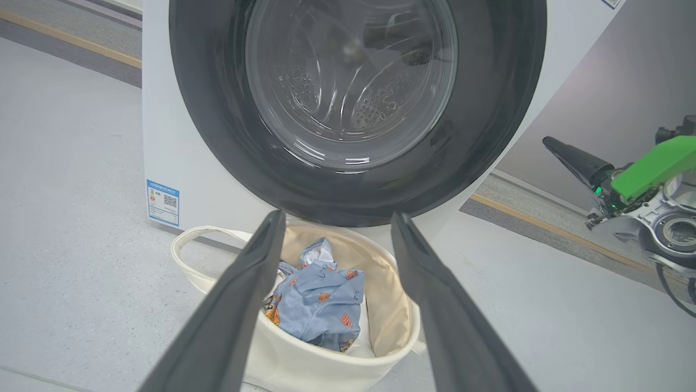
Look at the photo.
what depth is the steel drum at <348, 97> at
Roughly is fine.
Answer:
43 cm.
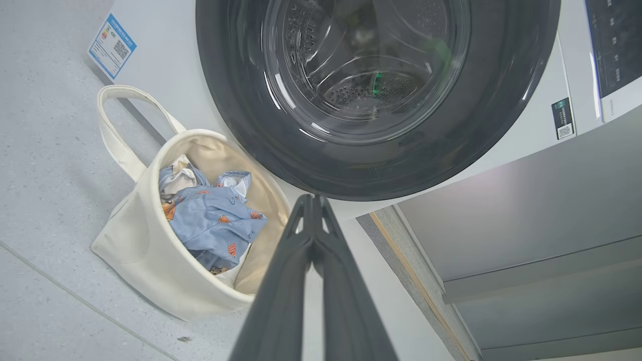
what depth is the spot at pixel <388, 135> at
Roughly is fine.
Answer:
41 cm.
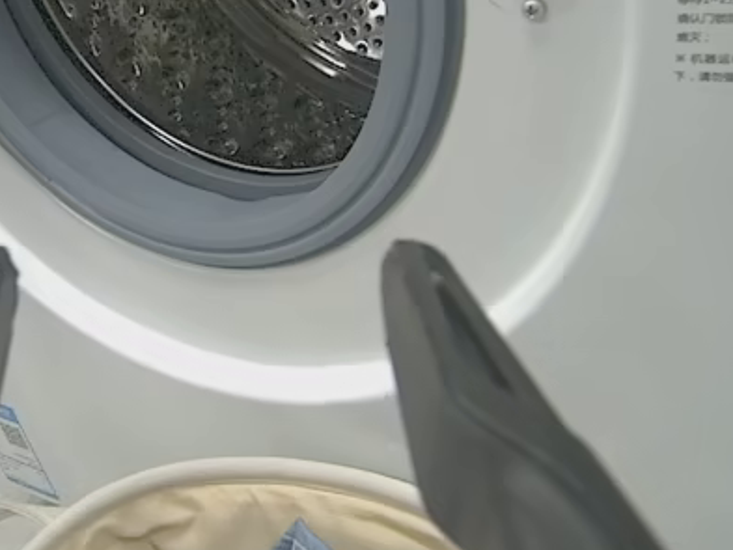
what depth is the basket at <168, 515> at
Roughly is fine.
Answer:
55 cm.
